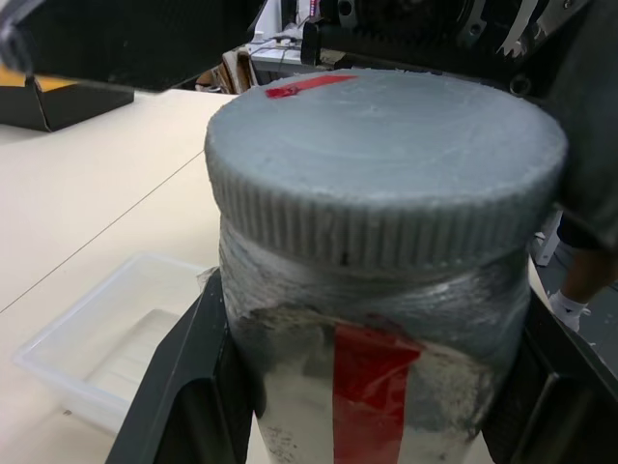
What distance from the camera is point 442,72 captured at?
0.324ft

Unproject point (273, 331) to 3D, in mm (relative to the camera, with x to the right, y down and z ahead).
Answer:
(-5, 15, 58)

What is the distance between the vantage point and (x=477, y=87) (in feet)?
0.224

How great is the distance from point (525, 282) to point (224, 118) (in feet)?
0.181

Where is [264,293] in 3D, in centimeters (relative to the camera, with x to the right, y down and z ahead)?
(-0.7, 0.9, 5.6)

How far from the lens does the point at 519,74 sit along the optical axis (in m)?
0.090

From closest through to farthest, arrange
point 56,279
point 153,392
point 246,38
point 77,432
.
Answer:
point 153,392
point 246,38
point 77,432
point 56,279

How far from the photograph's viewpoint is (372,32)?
4.00 inches

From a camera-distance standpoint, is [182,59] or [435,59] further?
[435,59]

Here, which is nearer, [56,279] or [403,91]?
[403,91]

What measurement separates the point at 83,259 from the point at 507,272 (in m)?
0.375

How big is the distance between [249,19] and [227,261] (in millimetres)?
61

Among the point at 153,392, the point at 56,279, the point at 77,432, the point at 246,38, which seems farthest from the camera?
the point at 56,279

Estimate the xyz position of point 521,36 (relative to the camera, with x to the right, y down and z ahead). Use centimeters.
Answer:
(4.9, -4.6, 8.6)

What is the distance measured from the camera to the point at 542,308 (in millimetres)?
70

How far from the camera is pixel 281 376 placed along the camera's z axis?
6.3cm

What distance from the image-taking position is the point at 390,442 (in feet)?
0.211

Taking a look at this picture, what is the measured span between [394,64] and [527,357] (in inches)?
3.16

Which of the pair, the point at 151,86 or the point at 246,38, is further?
the point at 246,38

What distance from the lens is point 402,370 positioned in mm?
56

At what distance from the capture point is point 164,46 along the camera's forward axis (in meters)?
0.064

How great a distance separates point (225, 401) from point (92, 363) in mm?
235
